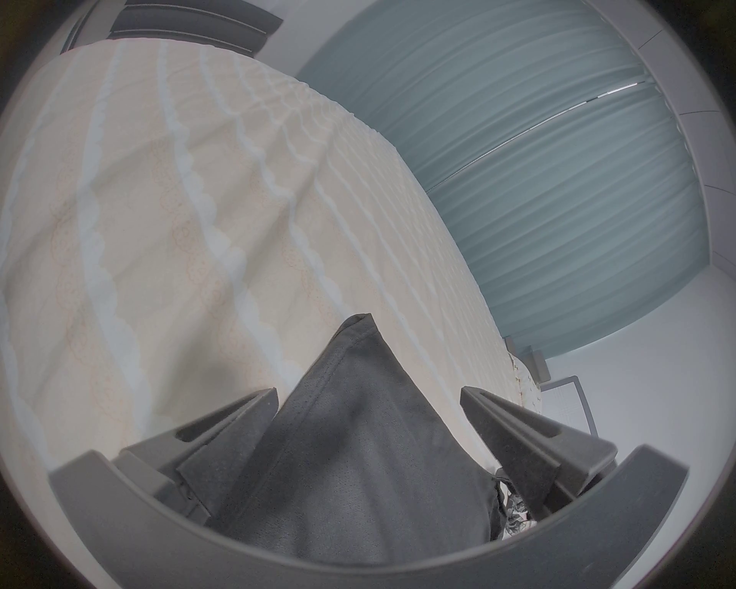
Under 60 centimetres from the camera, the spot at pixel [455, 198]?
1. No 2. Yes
1. No
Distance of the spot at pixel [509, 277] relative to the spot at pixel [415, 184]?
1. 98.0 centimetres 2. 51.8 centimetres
1. 98.0 centimetres
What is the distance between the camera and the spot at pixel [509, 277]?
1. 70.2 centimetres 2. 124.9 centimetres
2. 124.9 centimetres
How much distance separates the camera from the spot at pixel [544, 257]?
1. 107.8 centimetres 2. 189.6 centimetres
1. 107.8 centimetres
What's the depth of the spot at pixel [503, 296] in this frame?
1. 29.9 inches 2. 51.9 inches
2. 51.9 inches
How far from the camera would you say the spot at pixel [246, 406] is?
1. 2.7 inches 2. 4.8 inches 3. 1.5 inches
1. 2.7 inches
